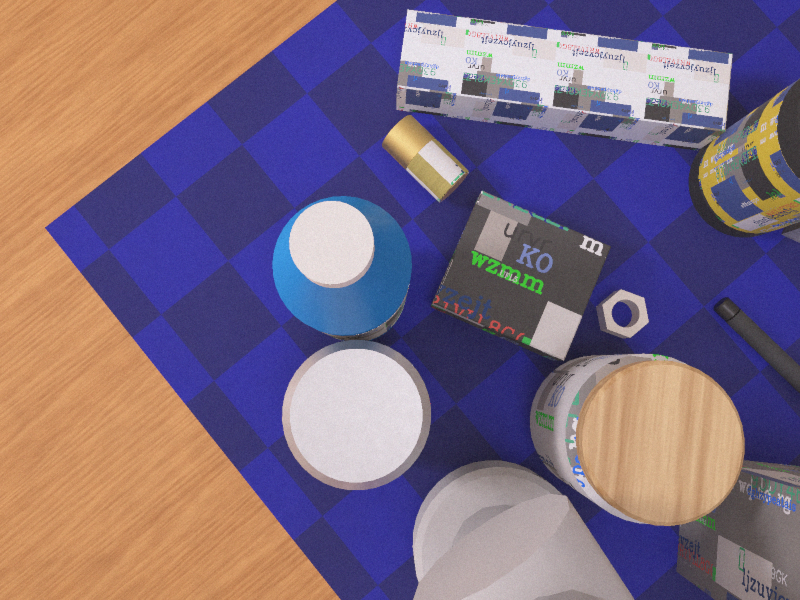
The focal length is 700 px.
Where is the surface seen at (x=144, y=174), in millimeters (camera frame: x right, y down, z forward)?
(-160, -78, 439)

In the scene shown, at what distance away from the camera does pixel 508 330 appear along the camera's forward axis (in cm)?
40.4

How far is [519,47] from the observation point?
16.11 inches

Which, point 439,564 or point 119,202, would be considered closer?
point 439,564

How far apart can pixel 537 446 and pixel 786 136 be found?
8.20 inches

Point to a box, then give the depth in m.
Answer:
(521, 277), 0.407 m

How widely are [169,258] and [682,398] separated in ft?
0.994

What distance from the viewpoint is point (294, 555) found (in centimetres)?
113.0

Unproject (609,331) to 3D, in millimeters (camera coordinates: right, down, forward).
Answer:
(127, 19, 426)

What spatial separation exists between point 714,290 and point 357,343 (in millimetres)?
250

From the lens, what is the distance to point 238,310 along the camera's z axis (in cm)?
43.2

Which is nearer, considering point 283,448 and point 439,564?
point 439,564

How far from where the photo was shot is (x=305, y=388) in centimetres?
30.7

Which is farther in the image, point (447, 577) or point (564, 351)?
point (564, 351)

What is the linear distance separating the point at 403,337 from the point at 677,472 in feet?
0.582

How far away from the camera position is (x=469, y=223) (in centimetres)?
40.9

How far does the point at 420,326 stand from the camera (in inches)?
17.02

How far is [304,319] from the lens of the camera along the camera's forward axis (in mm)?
300

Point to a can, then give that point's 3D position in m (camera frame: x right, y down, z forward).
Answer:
(356, 415), at (-0.019, 0.050, 0.306)
